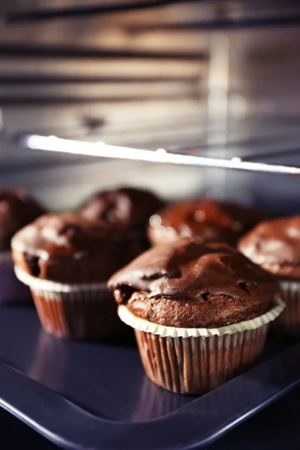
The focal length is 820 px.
viewer distance to pixel [213, 339]: 353 mm
depth to the white paper liner at [199, 331]: 345 mm
the chocolate muffin at [196, 311] depth (from camera): 344 mm
